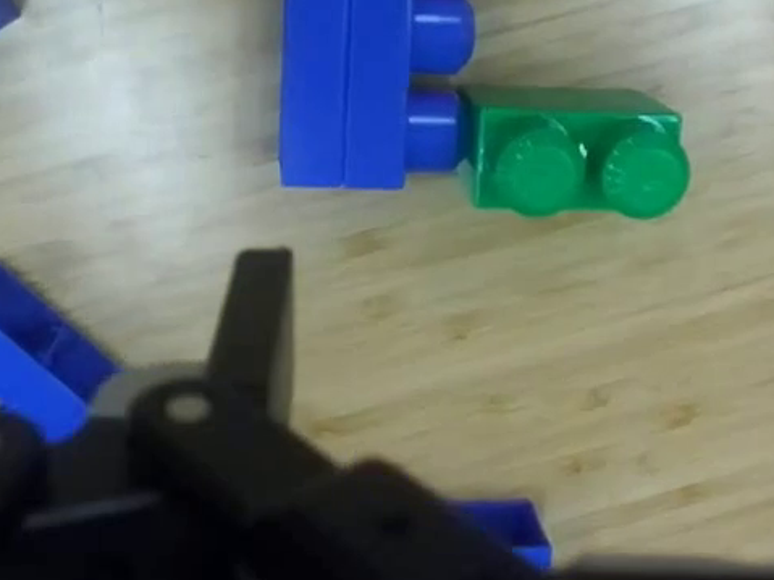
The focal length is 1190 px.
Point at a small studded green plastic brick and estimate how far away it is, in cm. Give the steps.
Location: (571, 146)
Edges: (468, 151), (686, 155)
Size in pixels = √((686 − 468)² + (155 − 151)²) = 218 px
Real size ≈ 6.4 cm
Depth = focal length × real size / size in pixels = 1190 × 6.4 / 218 = 34.9 cm
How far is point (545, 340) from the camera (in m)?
0.418
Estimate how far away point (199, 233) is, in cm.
39.3
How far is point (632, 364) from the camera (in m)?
0.424
